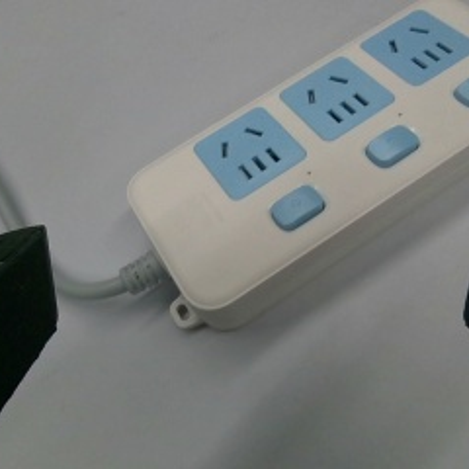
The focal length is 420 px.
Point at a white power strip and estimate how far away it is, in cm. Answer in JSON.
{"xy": [346, 155], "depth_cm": 15.6}
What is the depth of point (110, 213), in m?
0.20
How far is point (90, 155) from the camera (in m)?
0.22
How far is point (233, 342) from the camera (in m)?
0.16
